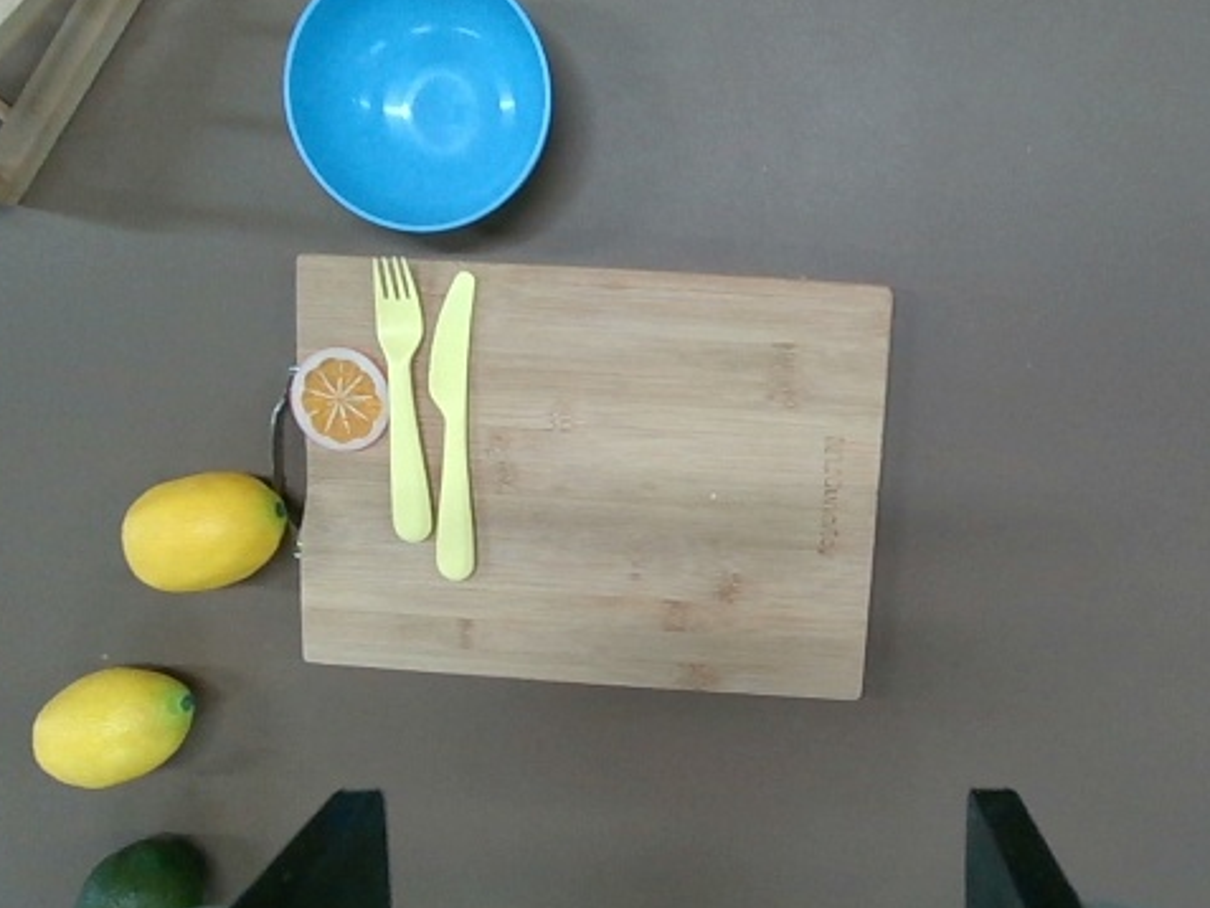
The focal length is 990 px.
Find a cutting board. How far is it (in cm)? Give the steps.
Location: (673, 429)
Opposite edges: (307, 457), (877, 494)
Span in the image = √((877 − 307)² + (494 − 457)²) = 571 px
Physical span ≈ 32.2 cm
Depth = focal length × physical span / span in the image = 990 × 32.2 / 571 = 55.8 cm
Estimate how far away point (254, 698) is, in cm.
59.0
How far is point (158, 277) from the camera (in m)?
0.556
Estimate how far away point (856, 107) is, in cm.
53.2
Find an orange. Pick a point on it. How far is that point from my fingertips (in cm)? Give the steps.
Where the fingertips would meet: at (679, 811), depth ≈ 16.4 cm
Orange: at (341, 396), depth ≈ 54.7 cm
Ahead = object depth − fingertip depth = 54.7 − 16.4 = 38.3 cm
Right of the fingertips ≈ -21.3 cm
Down from the fingertips ≈ -8.6 cm
Straight-line distance = √(ahead² + right² + down²) = √(38.3² + (-21.3)² + (-8.6)²) = 44.7 cm
